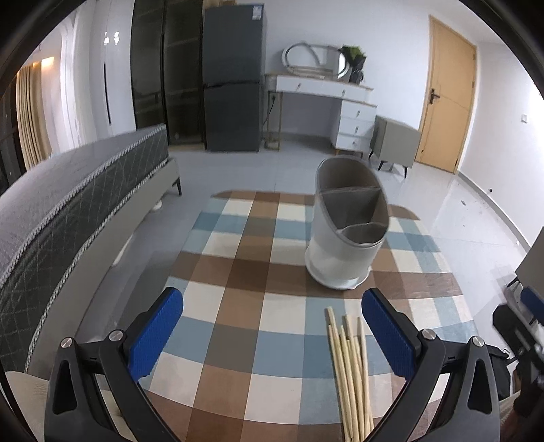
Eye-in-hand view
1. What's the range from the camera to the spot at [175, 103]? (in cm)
153.5 centimeters from the camera.
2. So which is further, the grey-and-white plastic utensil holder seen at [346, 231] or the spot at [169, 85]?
The spot at [169, 85] is deeper.
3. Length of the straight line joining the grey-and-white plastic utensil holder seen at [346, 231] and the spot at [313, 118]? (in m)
Around 2.184 meters, point to point.
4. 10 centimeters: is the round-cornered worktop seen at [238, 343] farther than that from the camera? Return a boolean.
True
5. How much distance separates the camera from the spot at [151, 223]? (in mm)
It's roughly 976 millimeters from the lens.
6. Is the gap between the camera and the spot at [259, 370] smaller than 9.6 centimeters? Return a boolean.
False
